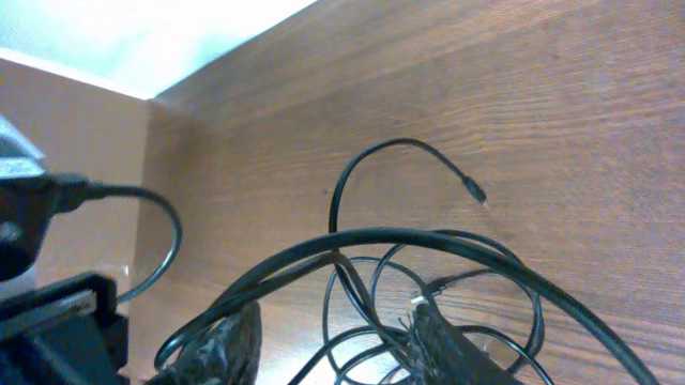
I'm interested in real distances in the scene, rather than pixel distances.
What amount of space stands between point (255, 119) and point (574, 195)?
0.443 metres

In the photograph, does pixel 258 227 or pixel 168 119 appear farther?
pixel 168 119

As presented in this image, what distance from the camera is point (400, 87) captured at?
1.248 feet

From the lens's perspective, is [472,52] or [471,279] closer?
[471,279]

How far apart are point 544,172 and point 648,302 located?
10.9 centimetres

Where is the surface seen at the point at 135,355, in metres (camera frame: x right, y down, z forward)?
(-0.432, 0.348, 0.728)

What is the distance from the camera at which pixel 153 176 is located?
789 millimetres

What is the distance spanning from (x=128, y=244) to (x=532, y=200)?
848 mm

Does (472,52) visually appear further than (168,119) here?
No

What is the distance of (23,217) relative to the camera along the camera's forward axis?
0.358 ft

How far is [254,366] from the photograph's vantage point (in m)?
0.088

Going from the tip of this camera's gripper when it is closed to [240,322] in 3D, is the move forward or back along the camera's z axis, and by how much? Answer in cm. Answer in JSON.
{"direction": "back", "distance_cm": 1.7}

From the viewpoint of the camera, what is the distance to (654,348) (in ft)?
0.737

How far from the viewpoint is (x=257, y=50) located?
0.577m

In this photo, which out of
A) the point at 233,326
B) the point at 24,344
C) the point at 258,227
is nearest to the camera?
the point at 233,326

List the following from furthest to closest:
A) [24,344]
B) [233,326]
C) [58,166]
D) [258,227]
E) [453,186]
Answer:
1. [58,166]
2. [258,227]
3. [453,186]
4. [24,344]
5. [233,326]

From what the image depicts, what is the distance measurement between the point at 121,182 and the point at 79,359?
2.697ft

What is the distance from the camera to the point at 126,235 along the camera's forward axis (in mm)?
808

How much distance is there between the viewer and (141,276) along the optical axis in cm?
76.1

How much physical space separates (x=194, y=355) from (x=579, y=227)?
0.936 feet

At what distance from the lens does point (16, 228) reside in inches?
4.34

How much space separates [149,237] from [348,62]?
0.598 metres

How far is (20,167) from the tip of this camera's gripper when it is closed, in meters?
0.104

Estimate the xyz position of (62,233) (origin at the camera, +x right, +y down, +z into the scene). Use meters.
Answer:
(-0.586, 0.090, 0.728)

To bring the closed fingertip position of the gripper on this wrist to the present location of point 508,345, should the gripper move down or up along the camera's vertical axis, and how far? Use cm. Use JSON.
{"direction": "down", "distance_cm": 9.0}

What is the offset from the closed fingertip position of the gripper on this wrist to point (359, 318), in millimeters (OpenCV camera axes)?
(22, 103, 282)

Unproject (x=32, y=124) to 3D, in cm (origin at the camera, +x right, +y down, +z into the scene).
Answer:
(-63.3, -13.8, 71.0)
